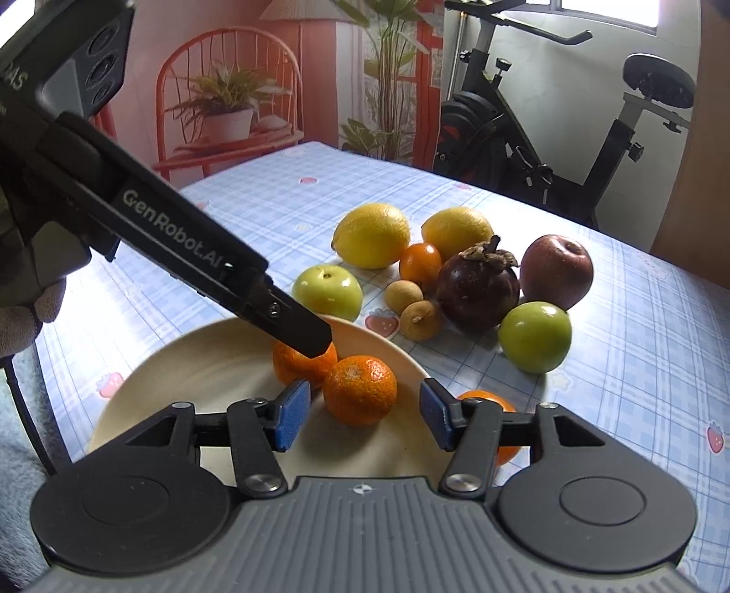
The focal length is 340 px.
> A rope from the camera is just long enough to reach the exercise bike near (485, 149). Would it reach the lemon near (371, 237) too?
Yes
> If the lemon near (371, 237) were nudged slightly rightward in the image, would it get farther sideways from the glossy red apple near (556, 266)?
No
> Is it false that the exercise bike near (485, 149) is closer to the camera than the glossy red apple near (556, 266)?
Yes
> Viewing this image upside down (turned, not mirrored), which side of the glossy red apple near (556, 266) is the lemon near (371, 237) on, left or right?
Right
